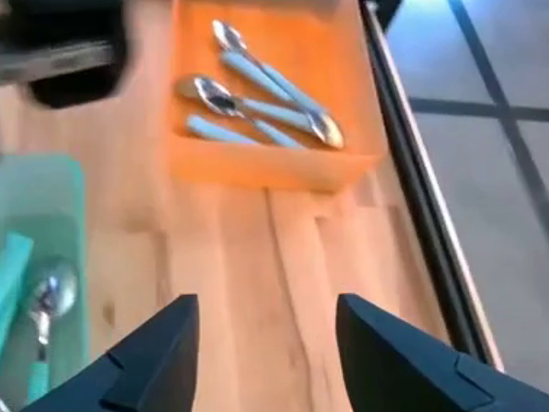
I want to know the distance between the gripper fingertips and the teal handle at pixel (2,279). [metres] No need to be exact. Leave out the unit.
0.28

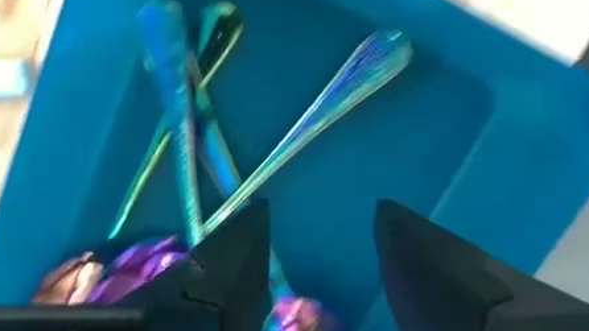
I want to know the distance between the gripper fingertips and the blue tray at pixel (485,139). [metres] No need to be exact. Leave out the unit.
0.13

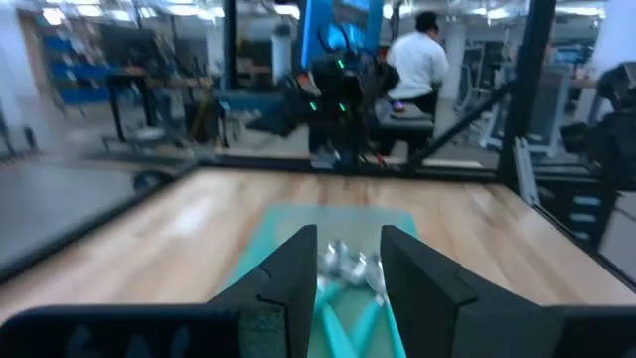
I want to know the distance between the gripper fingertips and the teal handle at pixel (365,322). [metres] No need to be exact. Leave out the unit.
0.23

